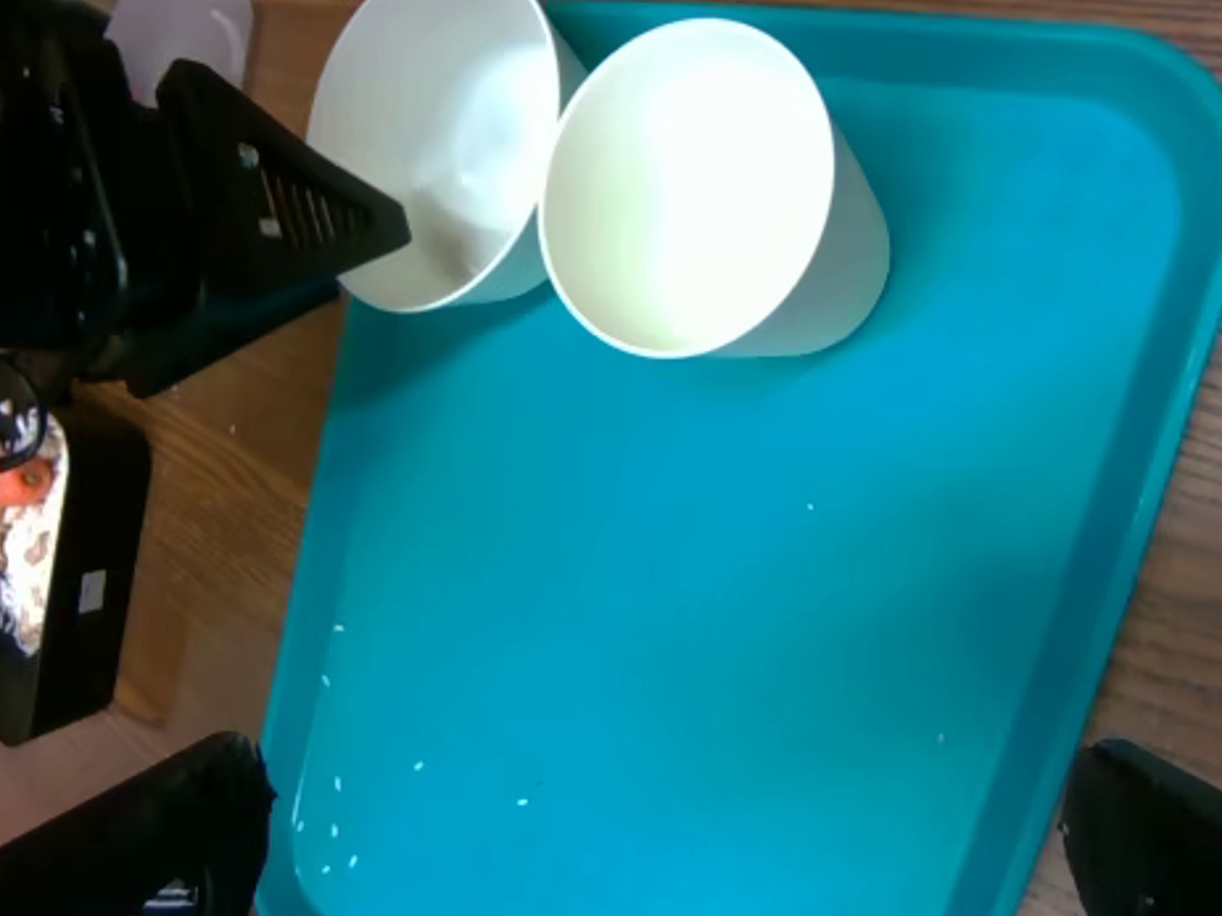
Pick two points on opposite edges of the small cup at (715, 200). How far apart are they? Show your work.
Real size: about 7.5 cm
Endpoints: (553, 282), (841, 138)
Size in pixels = sqrt((841 - 553)^2 + (282 - 138)^2) = 322 px
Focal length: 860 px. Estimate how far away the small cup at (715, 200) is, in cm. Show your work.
Depth = focal length * real size / size in pixels = 860 * 7.5 / 322 = 20.0 cm
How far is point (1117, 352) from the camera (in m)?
0.225
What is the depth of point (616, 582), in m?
0.305
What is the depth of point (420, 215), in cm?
32.5
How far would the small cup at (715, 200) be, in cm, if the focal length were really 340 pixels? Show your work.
Depth = focal length * real size / size in pixels = 340 * 7.5 / 322 = 7.9 cm
